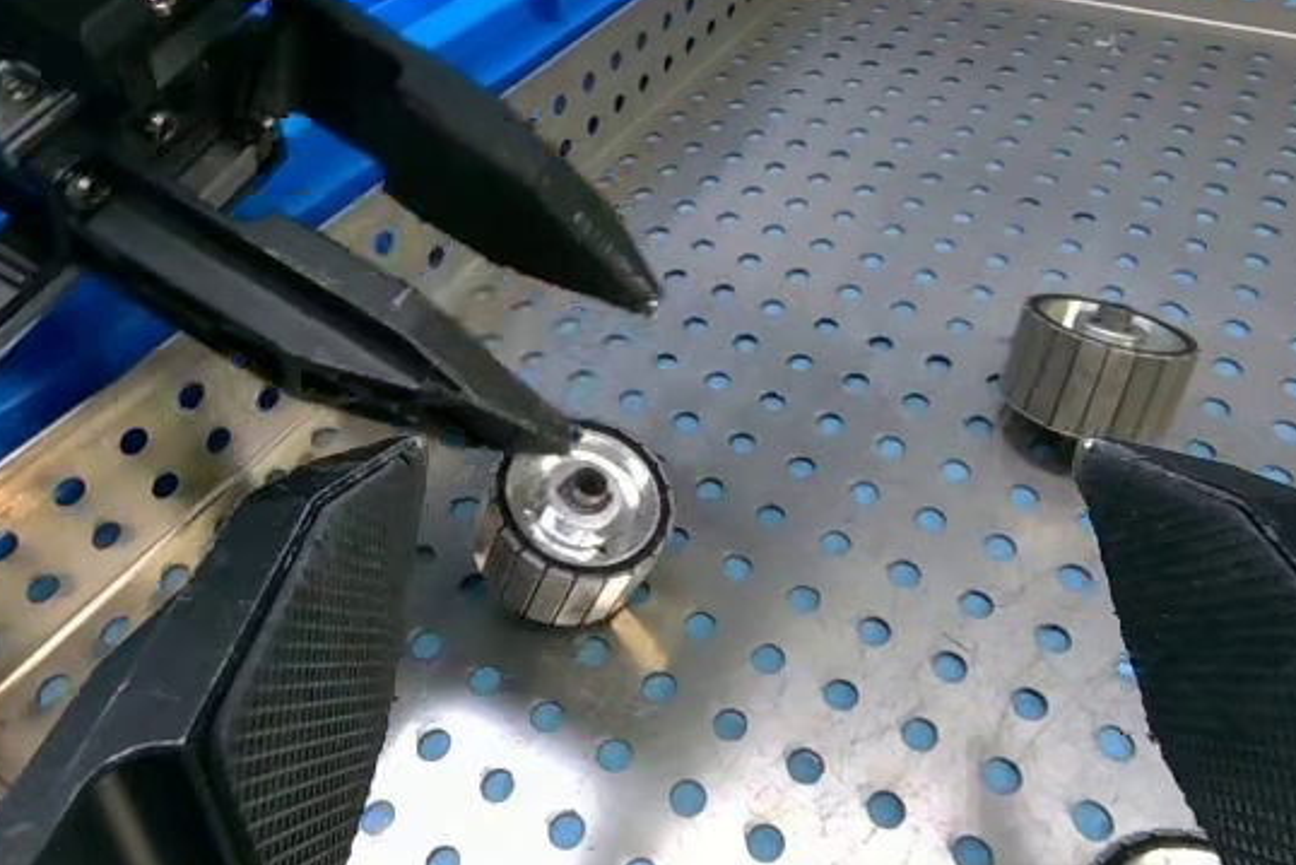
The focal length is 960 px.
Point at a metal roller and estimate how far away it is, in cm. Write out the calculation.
Location: (1094, 369)
Edge pixels: (1080, 436), (1117, 304)
Size in pixels = √((1117 - 1080)² + (436 - 304)²) = 137 px
True size ≈ 3.1 cm
Distance from the camera = focal length · true size / size in pixels = 960 · 3.1 / 137 = 21.7 cm
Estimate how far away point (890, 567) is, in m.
0.198
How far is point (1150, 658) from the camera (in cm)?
8.7
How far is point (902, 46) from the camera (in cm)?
35.1
